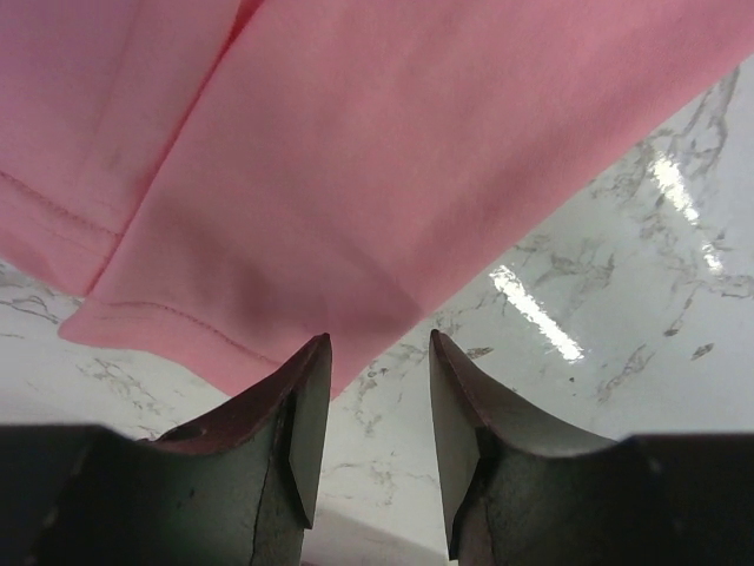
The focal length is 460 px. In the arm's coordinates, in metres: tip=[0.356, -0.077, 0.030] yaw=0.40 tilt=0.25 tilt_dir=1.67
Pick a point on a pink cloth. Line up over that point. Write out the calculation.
Pink cloth: pixel (368, 146)
Going straight down, the gripper lands at: (376, 318)
Offset right in the image ≈ -0.002 m
Offset up in the image ≈ 0.059 m
Image right, in the arm's axes = (cos(yaw), sin(yaw)) = (cos(0.40), sin(0.40)) = (0.921, 0.389)
Image up, in the arm's axes = (-sin(yaw), cos(yaw)) = (-0.389, 0.921)
Move = offset right * image right + offset up * image up = -0.002 * (0.921, 0.389) + 0.059 * (-0.389, 0.921) = (-0.025, 0.054) m
New position = tip + move = (0.356, -0.077) + (-0.025, 0.054) = (0.331, -0.023) m
Distance to move = sqrt((-0.025)^2 + 0.054^2) = 0.060 m
Lined up already (within 0.02 m)? 0.060 >= 0.02, so no
